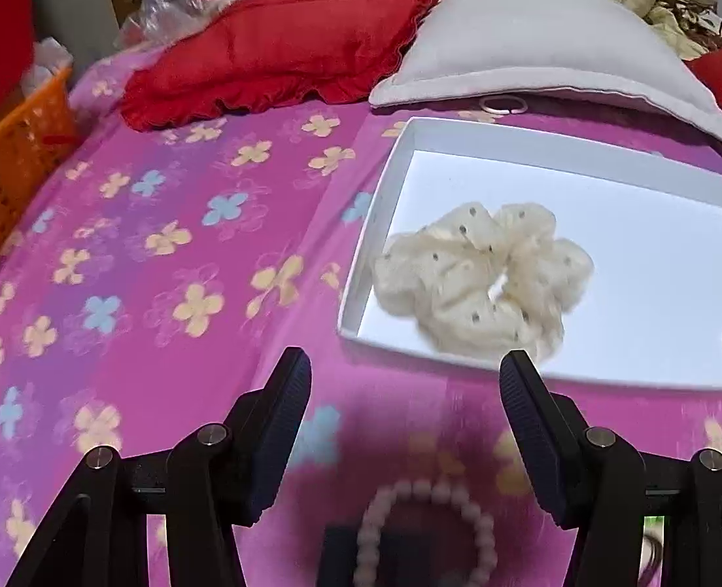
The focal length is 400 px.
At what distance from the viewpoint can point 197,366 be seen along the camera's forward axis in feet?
0.755

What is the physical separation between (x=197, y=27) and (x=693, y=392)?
35.66 inches

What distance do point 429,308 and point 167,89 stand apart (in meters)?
0.425

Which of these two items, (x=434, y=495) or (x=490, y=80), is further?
(x=490, y=80)

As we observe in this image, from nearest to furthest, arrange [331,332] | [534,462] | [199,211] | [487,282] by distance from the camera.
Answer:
1. [534,462]
2. [487,282]
3. [331,332]
4. [199,211]

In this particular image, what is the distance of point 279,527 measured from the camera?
17.4 centimetres

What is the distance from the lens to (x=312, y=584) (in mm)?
156

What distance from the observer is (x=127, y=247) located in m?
0.298

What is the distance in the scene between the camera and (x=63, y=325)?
0.256 meters

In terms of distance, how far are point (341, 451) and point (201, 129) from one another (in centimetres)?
36.4

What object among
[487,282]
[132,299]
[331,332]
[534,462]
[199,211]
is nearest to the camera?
[534,462]

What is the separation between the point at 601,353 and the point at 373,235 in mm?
159

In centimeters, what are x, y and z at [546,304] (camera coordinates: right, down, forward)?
(10.0, 0.7, 20.2)

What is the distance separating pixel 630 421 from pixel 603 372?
34 millimetres

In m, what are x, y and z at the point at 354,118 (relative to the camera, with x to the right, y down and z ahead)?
(-0.009, -0.172, 0.372)

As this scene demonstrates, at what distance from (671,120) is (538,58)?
204mm

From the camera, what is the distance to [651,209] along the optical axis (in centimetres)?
27.0

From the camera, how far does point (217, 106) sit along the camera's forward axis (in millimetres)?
392

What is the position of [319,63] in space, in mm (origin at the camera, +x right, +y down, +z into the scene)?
(-50, -247, 385)

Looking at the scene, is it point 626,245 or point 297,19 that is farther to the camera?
point 297,19

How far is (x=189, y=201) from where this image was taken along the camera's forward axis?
0.322 metres

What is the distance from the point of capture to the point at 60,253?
303mm

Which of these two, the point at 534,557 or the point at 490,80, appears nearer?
the point at 534,557
